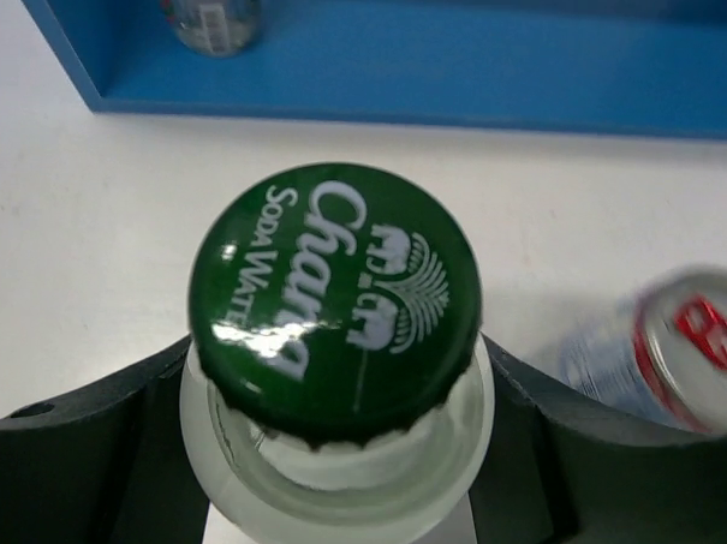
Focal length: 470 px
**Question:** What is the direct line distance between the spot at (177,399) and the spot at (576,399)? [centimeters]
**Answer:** 7.8 cm

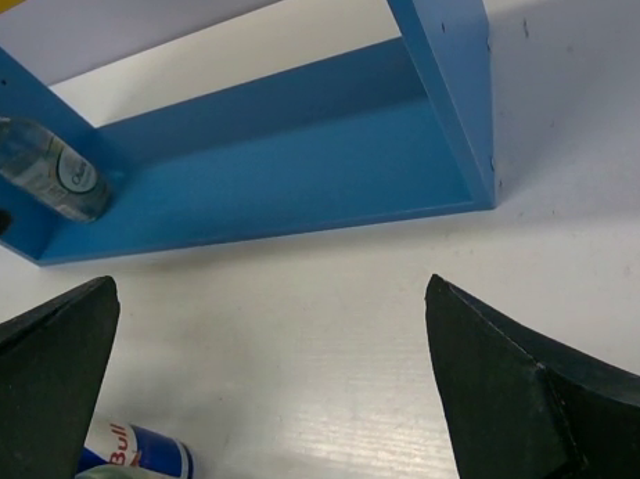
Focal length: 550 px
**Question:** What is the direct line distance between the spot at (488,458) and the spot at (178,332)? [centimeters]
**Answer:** 40.1 cm

